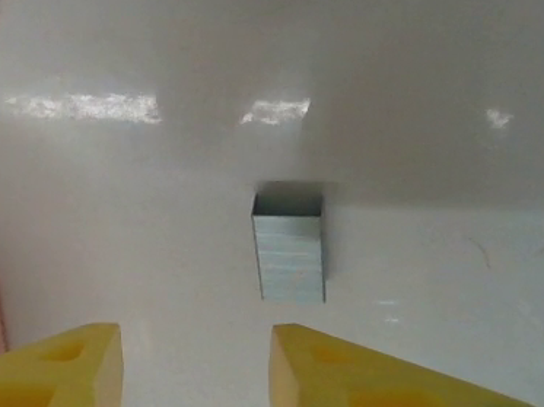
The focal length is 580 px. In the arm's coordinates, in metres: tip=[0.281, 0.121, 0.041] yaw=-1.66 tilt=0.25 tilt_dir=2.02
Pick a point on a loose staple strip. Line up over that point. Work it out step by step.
Loose staple strip: at (289, 248)
Going straight down, the gripper lands at: (224, 238)
Error right in the image ~ 0.013 m
Error up in the image ~ 0.002 m
Image right, in the arm's axes = (cos(yaw), sin(yaw)) = (cos(-1.66), sin(-1.66)) = (-0.089, -0.996)
Image up, in the arm's axes = (-sin(yaw), cos(yaw)) = (0.996, -0.089)
Move = error right * image right + error up * image up = 0.013 * (-0.089, -0.996) + 0.002 * (0.996, -0.089) = (0.001, -0.013) m
New position = tip + move = (0.281, 0.121) + (0.001, -0.013) = (0.282, 0.108) m
Length of the move = sqrt(0.001**2 + (-0.013)**2) = 0.013 m
Already lined up (within 0.02 m)? 0.013 < 0.02, so yes
